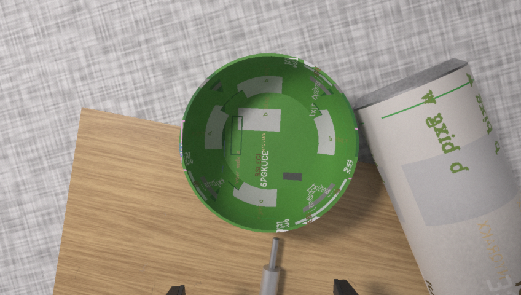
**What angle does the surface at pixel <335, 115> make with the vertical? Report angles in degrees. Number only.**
24

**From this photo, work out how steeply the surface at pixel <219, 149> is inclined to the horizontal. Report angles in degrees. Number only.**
48

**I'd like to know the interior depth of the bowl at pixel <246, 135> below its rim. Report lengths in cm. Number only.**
3.3

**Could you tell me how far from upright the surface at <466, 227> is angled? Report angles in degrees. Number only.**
70

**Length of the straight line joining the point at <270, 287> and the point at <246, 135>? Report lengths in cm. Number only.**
8.6

